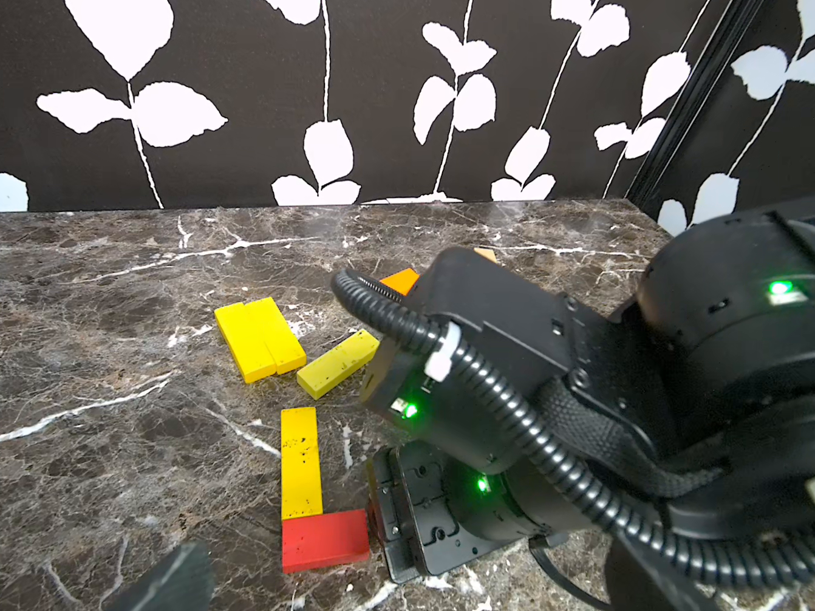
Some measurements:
Measured along the approach axis, the fingertips are short of the black mounting plate at (410, 520) by 0.09 m.
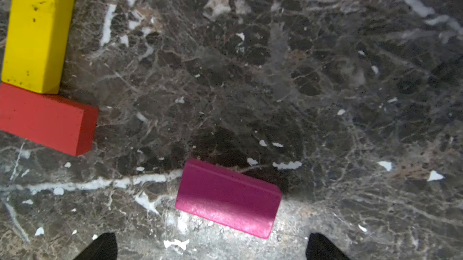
Measured along the approach axis, the fingertips are short of the pink bar at (227, 197) by 0.03 m.
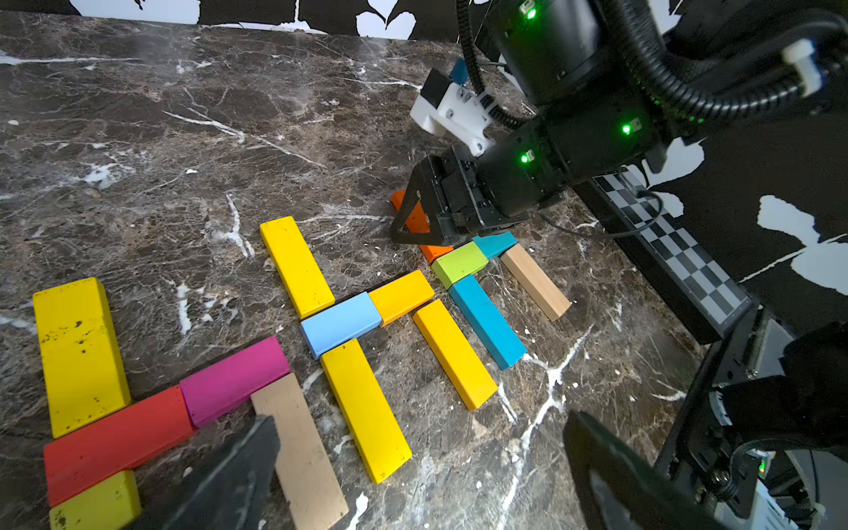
Measured along the approach axis, the fingertips are short of the light blue bar at (342, 323) by 0.13 m.
